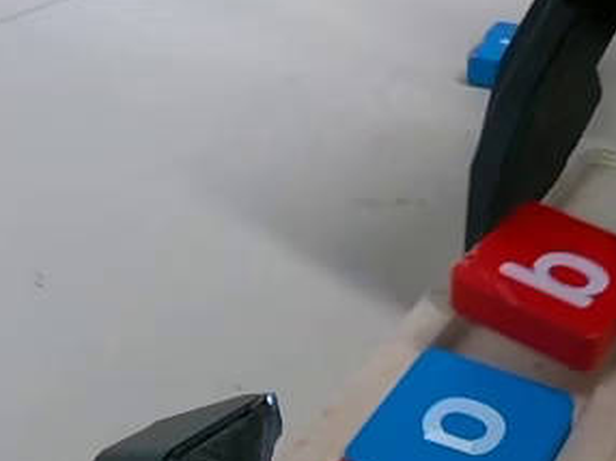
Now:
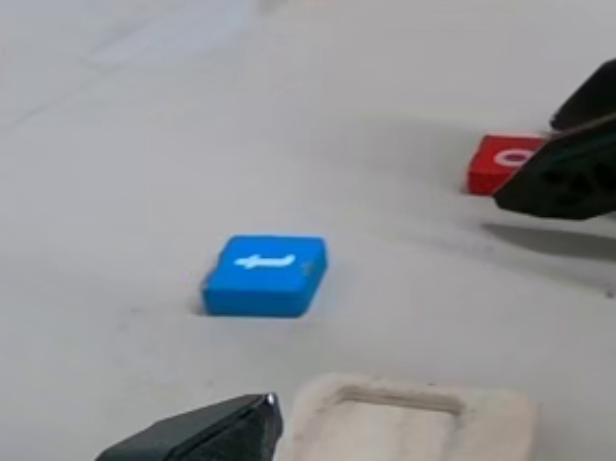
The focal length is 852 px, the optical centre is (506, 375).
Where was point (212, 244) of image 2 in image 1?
[479, 25]
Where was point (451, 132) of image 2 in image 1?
out of view
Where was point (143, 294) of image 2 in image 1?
[409, 60]
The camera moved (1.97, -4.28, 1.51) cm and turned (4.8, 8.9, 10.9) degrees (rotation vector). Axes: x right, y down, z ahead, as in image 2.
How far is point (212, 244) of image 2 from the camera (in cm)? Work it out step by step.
In image 1: (479, 25)
Lens distortion: small
Without the rotation = (479, 25) rotated by (-4.8, -8.9, -10.9) degrees = (289, 122)
Shift in y = 122 - 244 = -122 px
Pixels from centre = 122 - 375 = -253 px
Depth = (focal length · move down - pixels from centre · move ahead) / shift = (852 · (-4.28) - (-253) · 1.51) / (-122) = (-3646.56 - (-382.03)) / (-122) = -3264.53 / (-122) = 26.8 cm
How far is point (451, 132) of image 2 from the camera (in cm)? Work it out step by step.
In image 1: out of view, so can't triangulate
Depth by eye ≈ 33.9 cm
